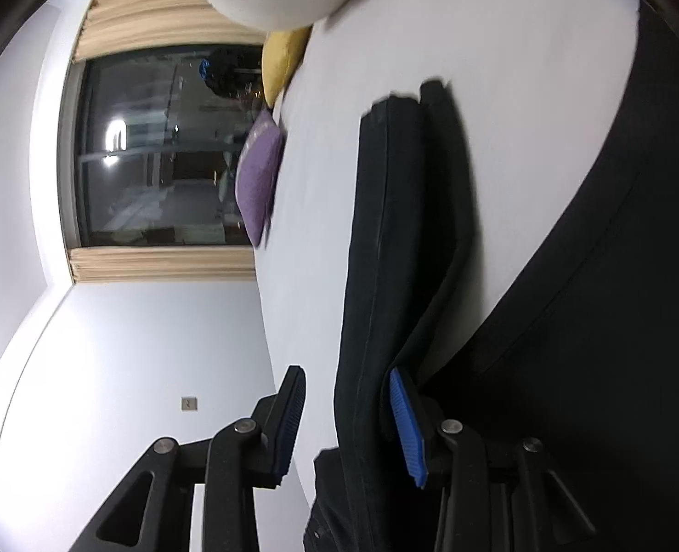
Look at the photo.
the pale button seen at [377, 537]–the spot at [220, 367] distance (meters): not in this picture
pixel of the purple cushion: [259, 184]
